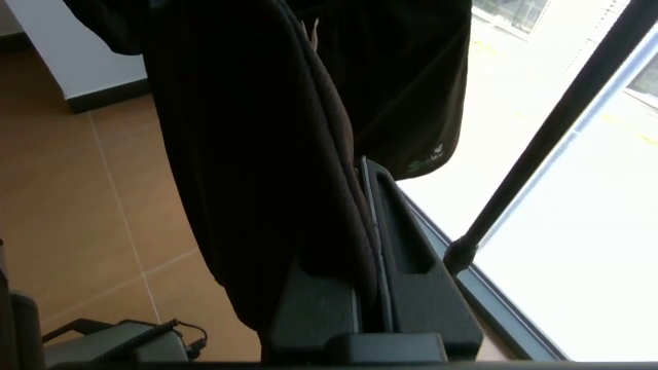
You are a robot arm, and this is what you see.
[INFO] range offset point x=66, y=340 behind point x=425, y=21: 43.9 cm
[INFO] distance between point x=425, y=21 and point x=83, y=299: 134.4 cm
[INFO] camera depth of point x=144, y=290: 116.5 cm
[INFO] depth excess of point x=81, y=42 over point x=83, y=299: 48.7 cm
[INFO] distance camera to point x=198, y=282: 119.7 cm
